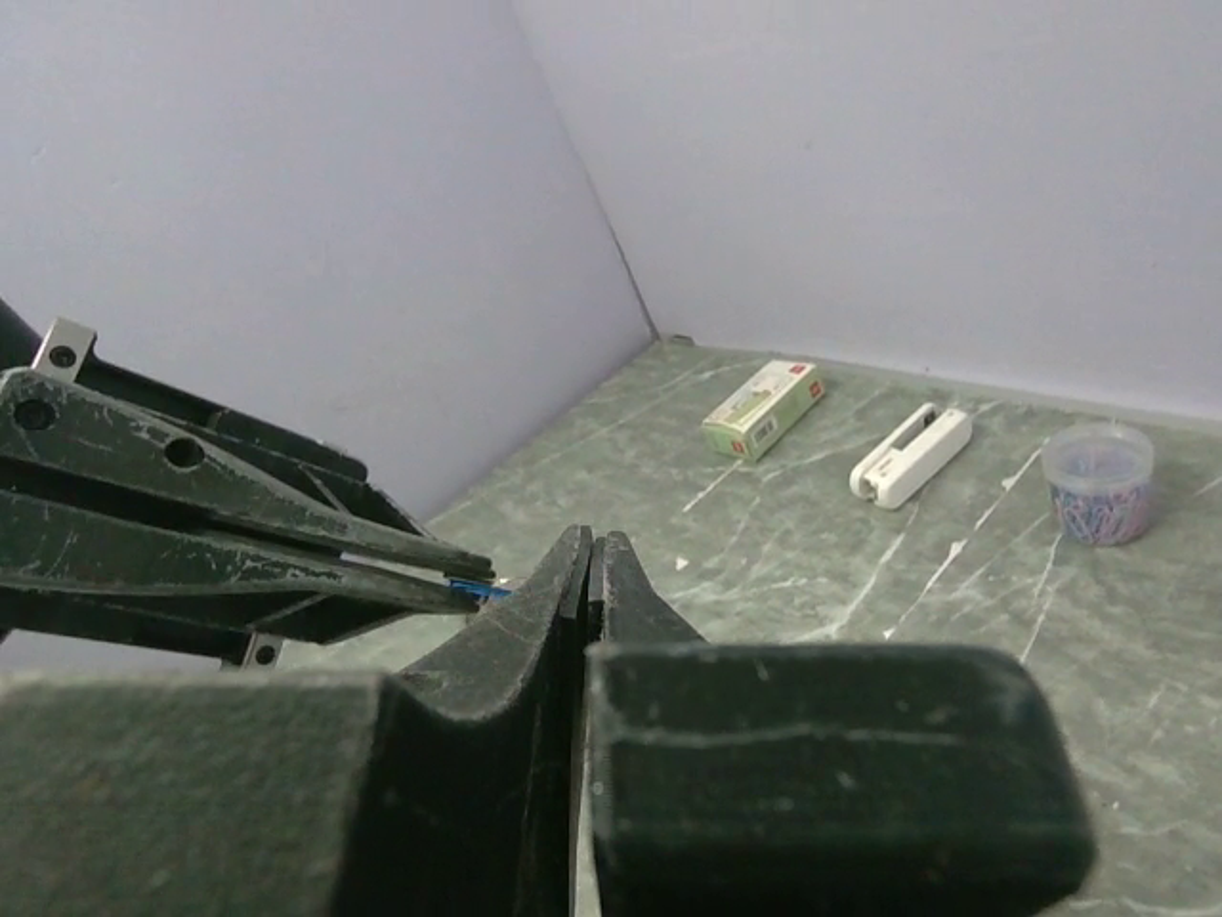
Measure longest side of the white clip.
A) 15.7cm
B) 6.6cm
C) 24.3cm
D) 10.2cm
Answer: D
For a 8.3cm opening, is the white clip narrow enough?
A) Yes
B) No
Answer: A
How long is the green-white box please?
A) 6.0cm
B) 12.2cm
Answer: B
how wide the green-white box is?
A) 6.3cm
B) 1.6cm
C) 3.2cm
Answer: A
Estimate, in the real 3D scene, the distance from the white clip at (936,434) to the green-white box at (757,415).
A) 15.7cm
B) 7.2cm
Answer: A
